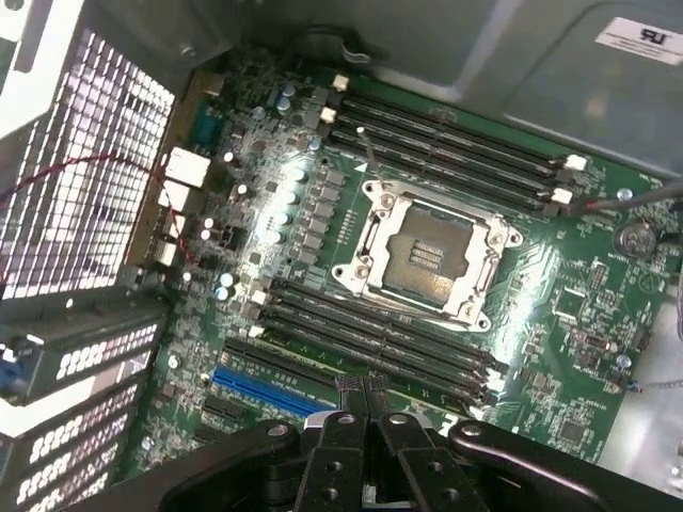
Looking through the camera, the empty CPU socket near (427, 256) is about 26.1 cm away.
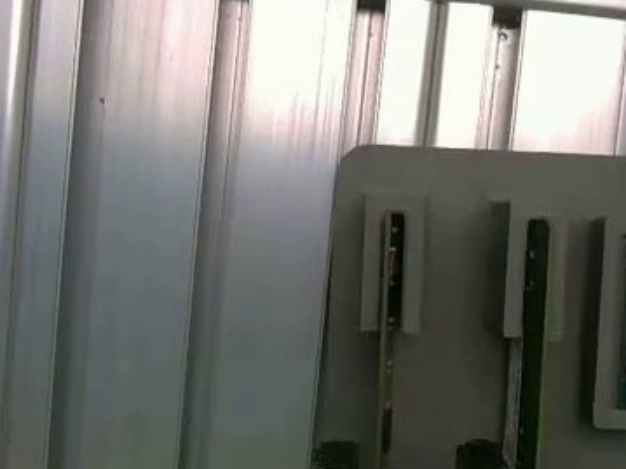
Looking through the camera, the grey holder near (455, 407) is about 19.2 cm away.
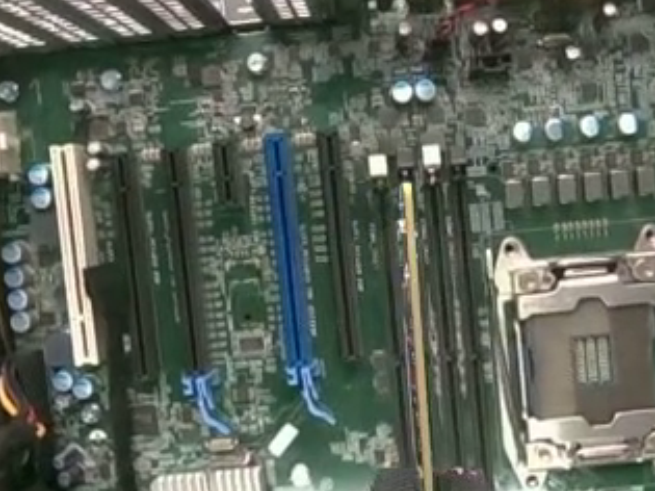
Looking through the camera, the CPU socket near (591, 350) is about 32.1 cm away.
